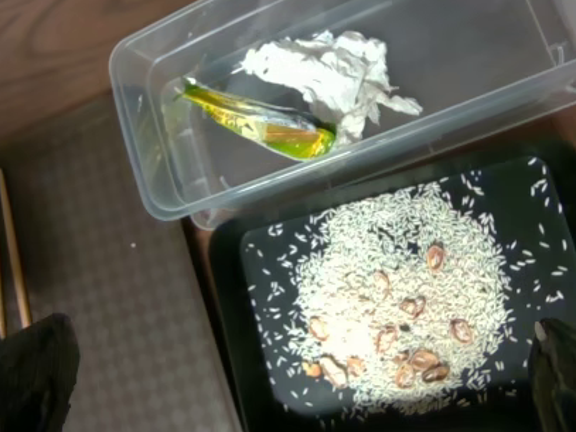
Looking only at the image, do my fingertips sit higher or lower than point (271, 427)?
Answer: Higher.
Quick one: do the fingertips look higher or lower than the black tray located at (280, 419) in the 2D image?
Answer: Higher.
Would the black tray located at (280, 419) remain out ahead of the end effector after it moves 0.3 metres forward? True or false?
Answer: False.
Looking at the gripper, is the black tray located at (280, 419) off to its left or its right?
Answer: Left.
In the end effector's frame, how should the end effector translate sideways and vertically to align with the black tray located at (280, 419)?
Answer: 0.015 metres left / 0.251 metres down.
